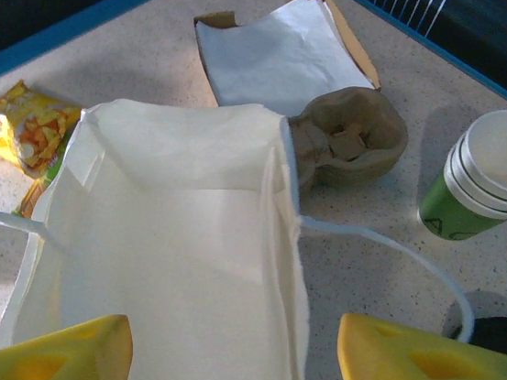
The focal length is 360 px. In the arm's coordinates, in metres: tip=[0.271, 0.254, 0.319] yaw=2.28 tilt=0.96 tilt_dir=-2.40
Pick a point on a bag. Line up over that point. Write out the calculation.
Bag: at (292, 168)
Spot straight below the gripper: (247, 377)
Gap right in the picture ≈ 0.027 m
Gap up in the picture ≈ 0.081 m
Picture right, in the arm's axes = (cos(yaw), sin(yaw)) = (cos(2.28), sin(2.28)) = (-0.651, 0.759)
Picture up, in the arm's axes = (-sin(yaw), cos(yaw)) = (-0.759, -0.651)
Move = gap right × picture right + gap up × picture up = 0.027 × (-0.651, 0.759) + 0.081 × (-0.759, -0.651) = (-0.079, -0.032) m
New position = tip + move = (0.271, 0.254) + (-0.079, -0.032) = (0.192, 0.222) m
Length of the move = √((-0.079)² + (-0.032)²) = 0.085 m
Lined up before the move (within 0.02 m)? 0.085 ≥ 0.02, so no
